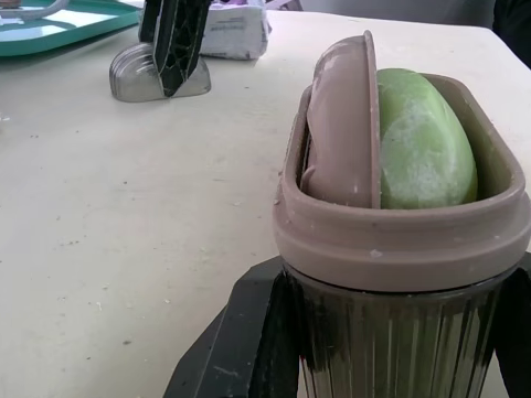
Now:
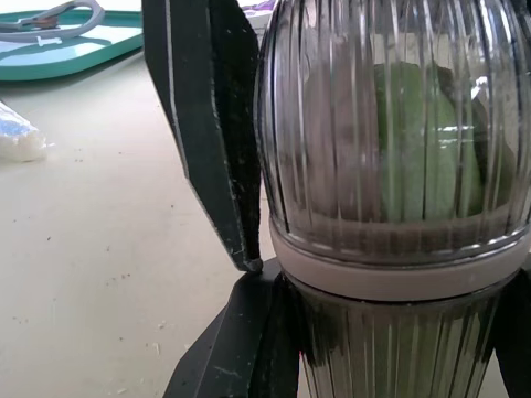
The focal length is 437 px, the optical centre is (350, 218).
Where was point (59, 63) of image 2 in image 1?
[19, 42]
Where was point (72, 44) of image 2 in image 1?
[35, 25]
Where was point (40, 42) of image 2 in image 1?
[0, 21]
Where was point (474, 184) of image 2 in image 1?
moved
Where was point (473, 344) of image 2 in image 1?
on the gripper
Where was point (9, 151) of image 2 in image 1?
out of view
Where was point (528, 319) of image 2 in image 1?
on the gripper
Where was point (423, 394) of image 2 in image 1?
on the gripper
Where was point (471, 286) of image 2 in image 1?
on the gripper
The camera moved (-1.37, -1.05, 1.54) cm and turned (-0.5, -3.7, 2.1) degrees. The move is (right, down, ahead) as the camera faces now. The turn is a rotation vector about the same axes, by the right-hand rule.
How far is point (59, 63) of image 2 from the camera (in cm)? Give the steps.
Match in image 1: (19, 42)
Lens distortion: too large to triangulate
Depth by eye ≈ 34.9 cm
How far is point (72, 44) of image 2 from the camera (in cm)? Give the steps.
Match in image 1: (35, 25)
Lens distortion: too large to triangulate
Depth by eye ≈ 42.5 cm
